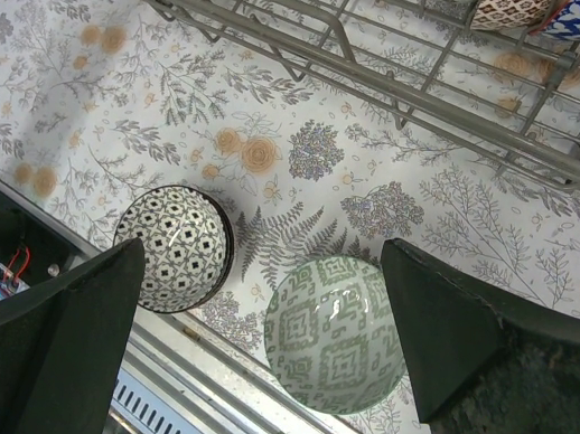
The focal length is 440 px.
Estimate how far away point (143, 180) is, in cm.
50.4
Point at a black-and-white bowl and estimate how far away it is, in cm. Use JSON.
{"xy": [179, 223], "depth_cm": 40.5}
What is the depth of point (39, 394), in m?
0.08
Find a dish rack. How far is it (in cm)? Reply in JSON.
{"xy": [311, 7], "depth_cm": 25.1}
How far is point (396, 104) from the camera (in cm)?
41.4
